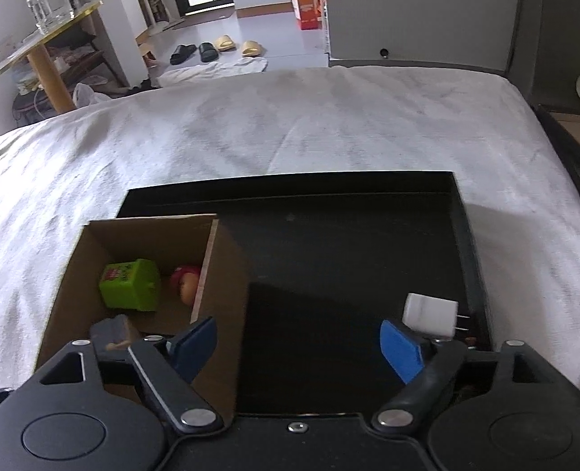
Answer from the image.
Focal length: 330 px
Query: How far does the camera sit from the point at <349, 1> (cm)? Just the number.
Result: 114.2
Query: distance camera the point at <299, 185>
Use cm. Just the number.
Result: 37.0
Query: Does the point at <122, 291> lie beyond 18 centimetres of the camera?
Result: yes
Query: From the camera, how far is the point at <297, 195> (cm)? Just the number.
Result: 37.9
